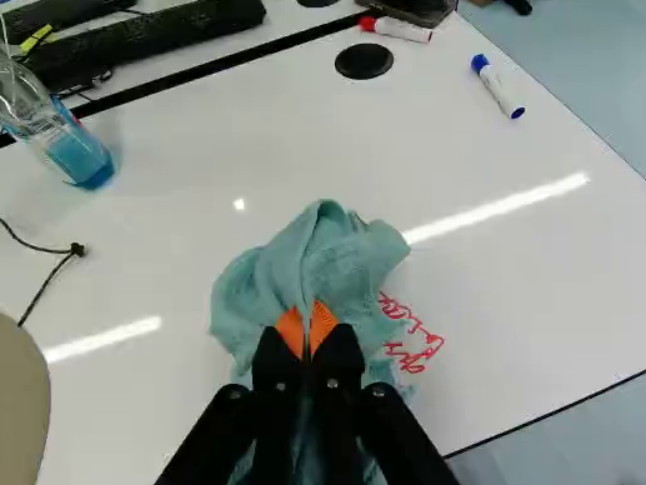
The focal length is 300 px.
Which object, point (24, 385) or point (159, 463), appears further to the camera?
point (24, 385)

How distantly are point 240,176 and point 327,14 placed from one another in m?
0.378

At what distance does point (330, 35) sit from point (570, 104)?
149.0 centimetres

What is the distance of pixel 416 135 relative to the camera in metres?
0.408

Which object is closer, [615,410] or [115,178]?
[115,178]

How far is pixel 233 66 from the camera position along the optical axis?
21.05 inches

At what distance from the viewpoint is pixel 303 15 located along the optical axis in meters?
0.566

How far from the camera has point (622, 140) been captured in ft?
4.451

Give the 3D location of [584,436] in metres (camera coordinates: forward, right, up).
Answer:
(0.865, 0.765, -0.570)

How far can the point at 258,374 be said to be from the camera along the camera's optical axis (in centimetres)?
11.9

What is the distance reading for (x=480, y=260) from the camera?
12.43 inches

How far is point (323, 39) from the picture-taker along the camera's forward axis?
20.98 inches

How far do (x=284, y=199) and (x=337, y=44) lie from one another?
1.055 ft

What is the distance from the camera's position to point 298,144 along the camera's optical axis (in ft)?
1.364

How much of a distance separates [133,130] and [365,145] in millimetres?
355

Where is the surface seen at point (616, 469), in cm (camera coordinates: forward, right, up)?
(82.2, 83.4, -64.3)

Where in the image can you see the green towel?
(313, 254)

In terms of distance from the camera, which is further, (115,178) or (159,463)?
(115,178)
